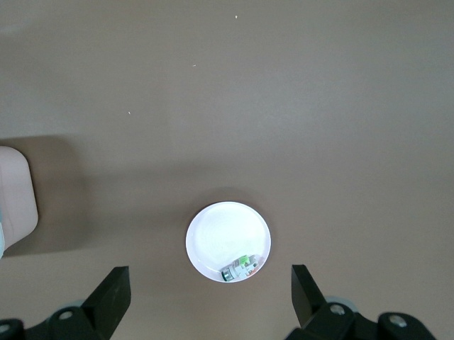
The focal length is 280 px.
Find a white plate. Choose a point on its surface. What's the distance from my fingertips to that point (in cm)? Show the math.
Where the fingertips would meet: pixel (210, 270), depth ≈ 16.4 cm
White plate: pixel (228, 230), depth ≈ 60.4 cm
Forward = object depth - fingertip depth = 60.4 - 16.4 = 44.0 cm
Right of the fingertips ≈ 0.9 cm
Down from the fingertips ≈ 7.1 cm
Straight-line distance = √(forward² + right² + down²) = √(44.0² + 0.9² + 7.1²) = 44.6 cm
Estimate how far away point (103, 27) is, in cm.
55.3
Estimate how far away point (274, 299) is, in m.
0.632
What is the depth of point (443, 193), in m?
0.603
